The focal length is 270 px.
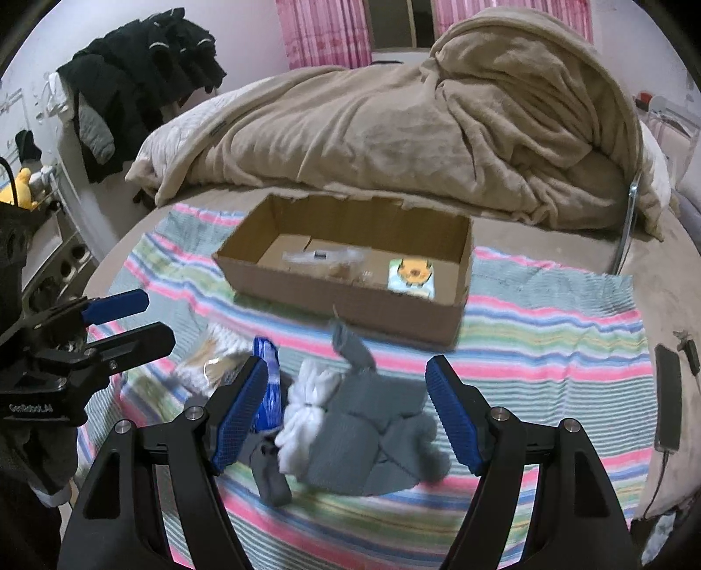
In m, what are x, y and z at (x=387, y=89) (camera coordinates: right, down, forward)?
(0.092, -0.444, 0.481)

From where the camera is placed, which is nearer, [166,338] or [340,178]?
[166,338]

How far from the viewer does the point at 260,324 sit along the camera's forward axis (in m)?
0.281

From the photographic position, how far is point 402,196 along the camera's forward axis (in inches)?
17.74

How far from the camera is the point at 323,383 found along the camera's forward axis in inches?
7.12

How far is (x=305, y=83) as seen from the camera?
1.839 feet

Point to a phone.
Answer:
(668, 397)

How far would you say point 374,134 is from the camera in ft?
1.351

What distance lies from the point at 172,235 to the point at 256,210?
223mm

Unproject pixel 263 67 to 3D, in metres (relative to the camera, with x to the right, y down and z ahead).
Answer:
(-0.835, -2.213, 1.945)

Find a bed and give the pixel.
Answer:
[547, 245]

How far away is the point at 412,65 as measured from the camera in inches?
20.26

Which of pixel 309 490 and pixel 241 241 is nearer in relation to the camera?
pixel 309 490

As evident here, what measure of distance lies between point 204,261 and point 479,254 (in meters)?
0.398

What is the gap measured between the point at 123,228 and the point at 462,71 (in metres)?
1.969

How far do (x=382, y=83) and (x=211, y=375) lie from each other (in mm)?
660

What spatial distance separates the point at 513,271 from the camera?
0.924 feet

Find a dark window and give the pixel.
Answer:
(398, 22)

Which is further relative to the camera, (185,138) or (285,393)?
(185,138)

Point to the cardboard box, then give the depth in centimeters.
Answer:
[350, 302], 22.8 centimeters

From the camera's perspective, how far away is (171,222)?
410 millimetres
